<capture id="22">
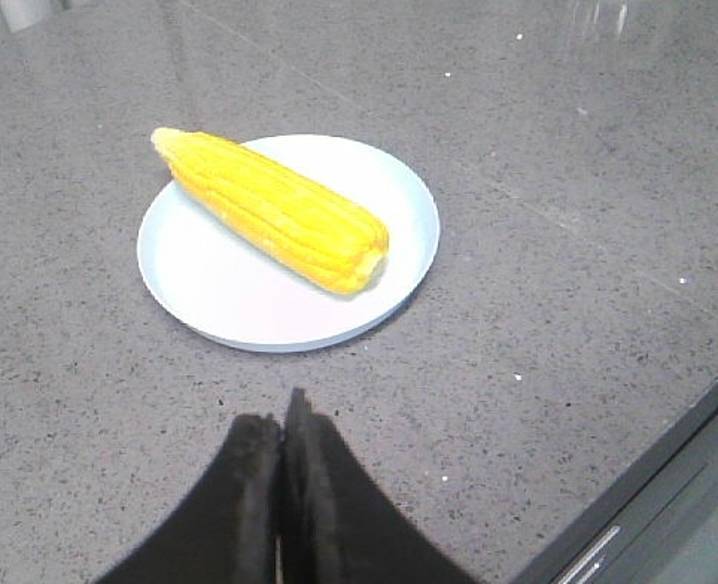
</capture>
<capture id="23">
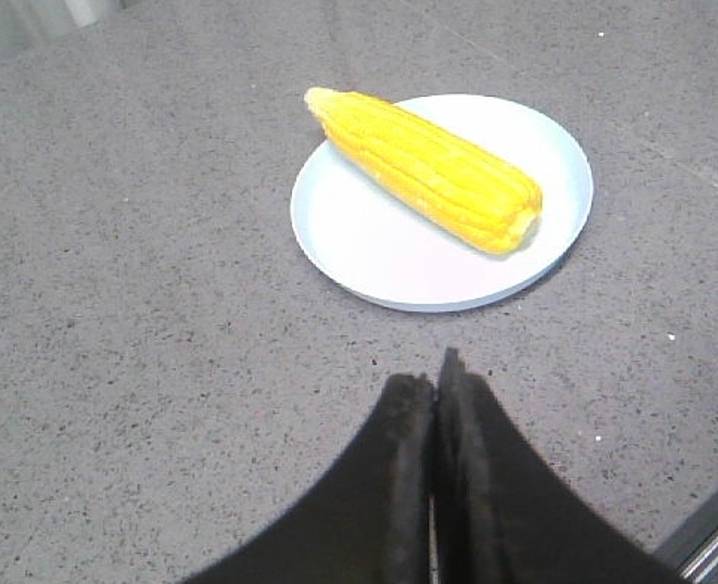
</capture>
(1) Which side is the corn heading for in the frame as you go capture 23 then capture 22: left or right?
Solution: Left
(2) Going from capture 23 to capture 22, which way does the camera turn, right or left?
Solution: Right
